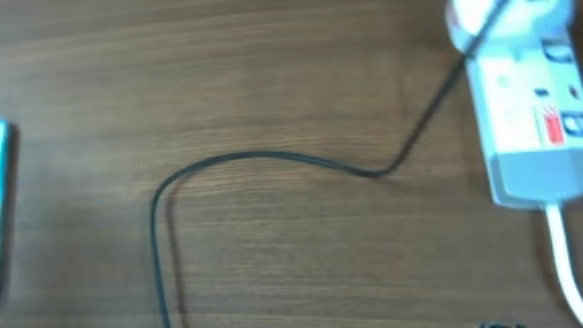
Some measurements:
> When you look at this picture and think about how far things are from the camera, which would you say is nearer, pixel <163, 18> or the white socket @ <530, 86>?
the white socket @ <530, 86>
> Please tell me the depth of pixel <218, 118> as seen from the camera.
401 mm
> What distance is pixel <383, 210> from the camera at?
372 mm
> What's the z-distance of pixel <315, 199> from the camera?
377 mm
> depth of pixel <491, 275>
355 mm
